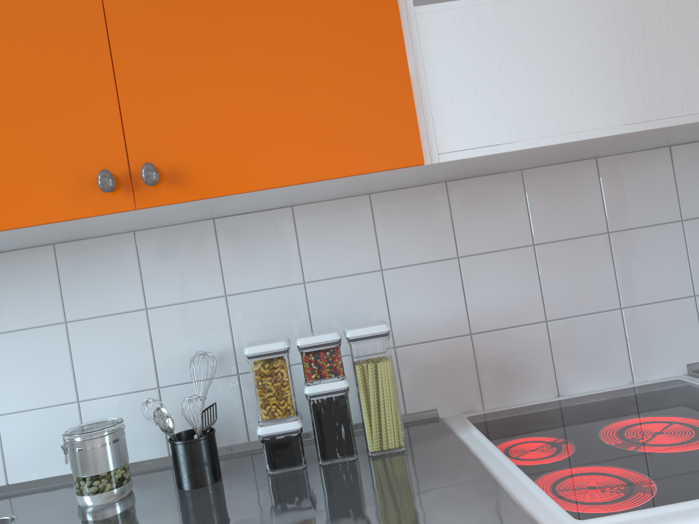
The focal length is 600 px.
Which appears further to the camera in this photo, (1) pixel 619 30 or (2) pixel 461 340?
(2) pixel 461 340

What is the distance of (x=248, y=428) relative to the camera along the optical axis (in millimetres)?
1422

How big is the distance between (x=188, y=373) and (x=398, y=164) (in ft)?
2.34

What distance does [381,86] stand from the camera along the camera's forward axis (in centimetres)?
109

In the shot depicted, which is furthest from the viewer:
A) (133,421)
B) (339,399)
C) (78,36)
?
(133,421)

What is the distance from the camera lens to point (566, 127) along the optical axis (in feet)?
3.65

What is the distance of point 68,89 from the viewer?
106 cm

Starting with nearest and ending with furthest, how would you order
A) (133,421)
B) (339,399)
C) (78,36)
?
1. (78,36)
2. (339,399)
3. (133,421)

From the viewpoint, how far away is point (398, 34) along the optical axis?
3.57 ft

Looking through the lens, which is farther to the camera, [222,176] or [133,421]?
[133,421]

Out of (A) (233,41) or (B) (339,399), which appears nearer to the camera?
(A) (233,41)

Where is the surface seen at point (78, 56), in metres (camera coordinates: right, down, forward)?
(-0.44, -0.35, 1.06)

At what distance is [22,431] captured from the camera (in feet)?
4.58

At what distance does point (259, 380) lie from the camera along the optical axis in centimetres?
121

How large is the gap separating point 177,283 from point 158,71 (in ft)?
1.73

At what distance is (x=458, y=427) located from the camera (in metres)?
1.34

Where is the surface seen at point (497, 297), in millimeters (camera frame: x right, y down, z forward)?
(399, 102, 1453)

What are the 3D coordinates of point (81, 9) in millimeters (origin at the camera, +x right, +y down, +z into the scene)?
(-439, -432, 1062)

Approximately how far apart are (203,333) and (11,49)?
2.31 ft

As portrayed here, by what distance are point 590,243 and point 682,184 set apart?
27 centimetres

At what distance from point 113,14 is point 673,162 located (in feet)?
4.28

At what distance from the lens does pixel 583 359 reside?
146 cm

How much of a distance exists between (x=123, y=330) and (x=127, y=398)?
0.16 m
